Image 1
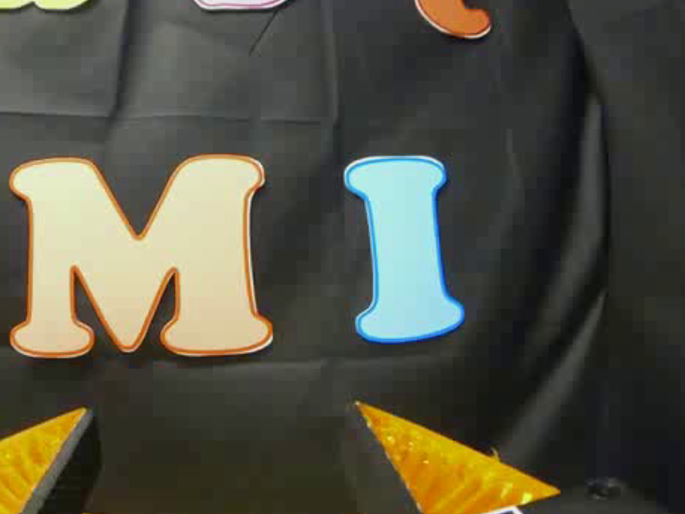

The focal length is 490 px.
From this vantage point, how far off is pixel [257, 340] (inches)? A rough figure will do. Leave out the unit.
25
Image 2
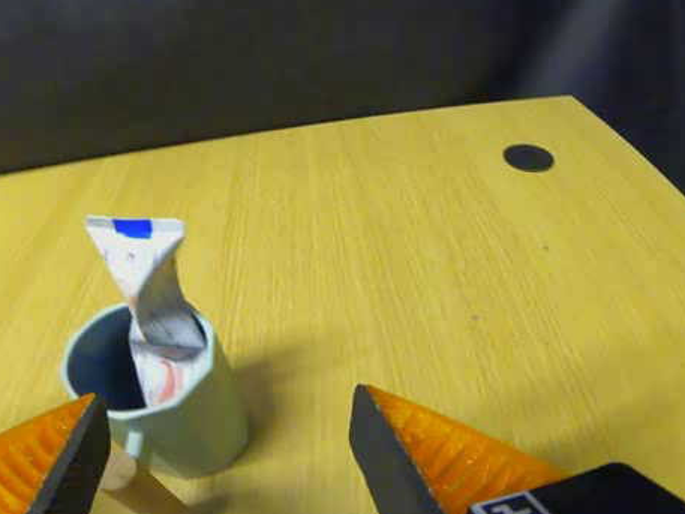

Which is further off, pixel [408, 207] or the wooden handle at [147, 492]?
pixel [408, 207]
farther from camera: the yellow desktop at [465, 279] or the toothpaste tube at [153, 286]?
yellow desktop
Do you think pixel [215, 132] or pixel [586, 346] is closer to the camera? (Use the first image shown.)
pixel [215, 132]
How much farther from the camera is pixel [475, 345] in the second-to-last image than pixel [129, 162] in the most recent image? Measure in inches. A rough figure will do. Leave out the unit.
6
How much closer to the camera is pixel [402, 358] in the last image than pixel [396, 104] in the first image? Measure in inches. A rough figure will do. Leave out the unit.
16
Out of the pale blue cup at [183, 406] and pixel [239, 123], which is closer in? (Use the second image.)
pale blue cup at [183, 406]
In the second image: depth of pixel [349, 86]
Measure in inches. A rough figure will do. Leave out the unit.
22
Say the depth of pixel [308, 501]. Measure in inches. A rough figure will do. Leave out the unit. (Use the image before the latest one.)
26
